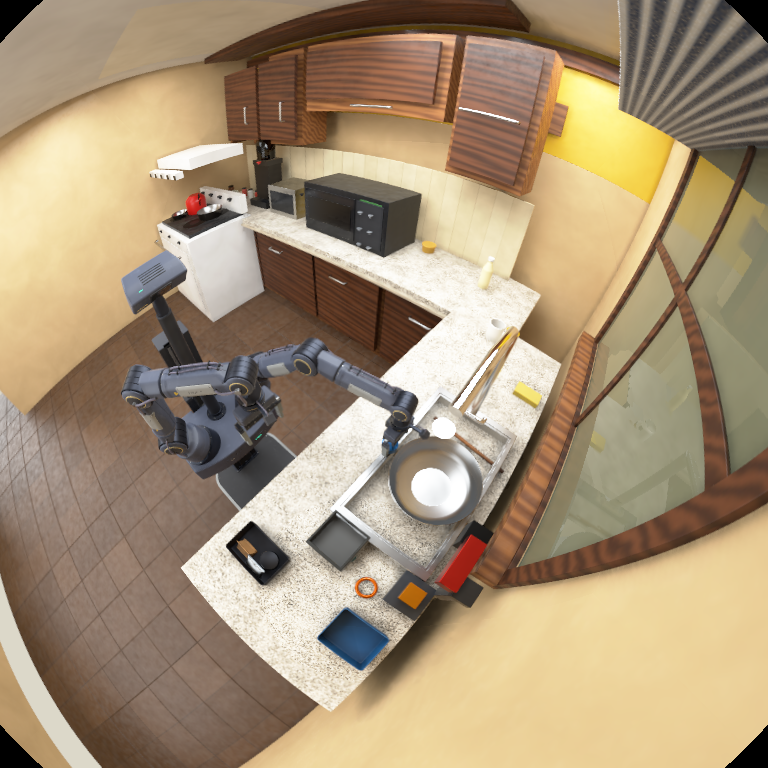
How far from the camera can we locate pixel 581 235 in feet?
5.094

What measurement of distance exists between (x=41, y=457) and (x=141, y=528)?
64.23 inches

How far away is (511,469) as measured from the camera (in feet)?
3.593

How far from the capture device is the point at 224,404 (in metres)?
1.182

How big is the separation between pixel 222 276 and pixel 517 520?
2.983m

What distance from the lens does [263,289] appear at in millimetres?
3094

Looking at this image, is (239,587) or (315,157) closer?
(239,587)

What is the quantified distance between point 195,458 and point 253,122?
285.3 cm

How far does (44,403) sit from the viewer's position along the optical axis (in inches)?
75.11

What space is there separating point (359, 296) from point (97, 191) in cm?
284.3

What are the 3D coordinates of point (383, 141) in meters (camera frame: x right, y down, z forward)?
(-0.004, -1.937, 1.944)

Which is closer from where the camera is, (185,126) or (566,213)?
(566,213)

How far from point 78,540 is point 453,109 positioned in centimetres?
386.6

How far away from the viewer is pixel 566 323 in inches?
79.22

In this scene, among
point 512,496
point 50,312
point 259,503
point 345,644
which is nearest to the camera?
point 345,644

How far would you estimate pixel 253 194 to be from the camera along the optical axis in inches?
107.35

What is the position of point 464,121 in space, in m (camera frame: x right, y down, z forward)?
(0.421, -1.371, 1.169)

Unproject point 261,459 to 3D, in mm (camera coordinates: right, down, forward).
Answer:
(-728, 449, 1705)

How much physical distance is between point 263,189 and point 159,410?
2699mm

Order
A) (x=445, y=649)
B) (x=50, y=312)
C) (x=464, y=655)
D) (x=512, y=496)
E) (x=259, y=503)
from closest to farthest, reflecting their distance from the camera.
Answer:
1. (x=464, y=655)
2. (x=445, y=649)
3. (x=259, y=503)
4. (x=512, y=496)
5. (x=50, y=312)

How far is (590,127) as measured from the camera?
1.056m

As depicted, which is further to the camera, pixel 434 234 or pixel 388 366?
pixel 388 366

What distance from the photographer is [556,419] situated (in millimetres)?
986
